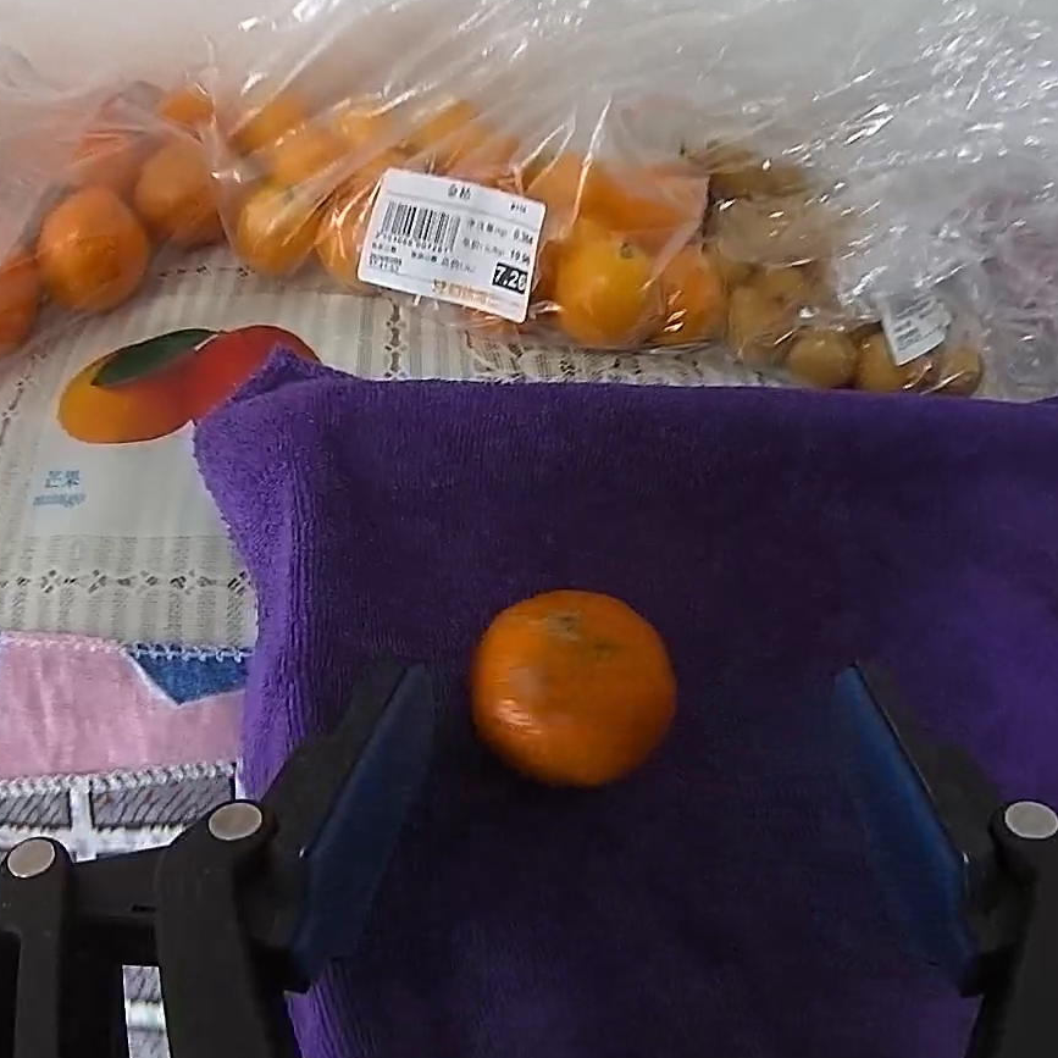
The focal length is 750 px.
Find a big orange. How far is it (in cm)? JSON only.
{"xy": [568, 675], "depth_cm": 14.1}
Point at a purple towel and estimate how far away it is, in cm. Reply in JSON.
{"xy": [655, 995], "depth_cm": 13.3}
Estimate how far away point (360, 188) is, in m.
0.21
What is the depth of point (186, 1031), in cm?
3.9
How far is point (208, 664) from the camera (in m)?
0.15
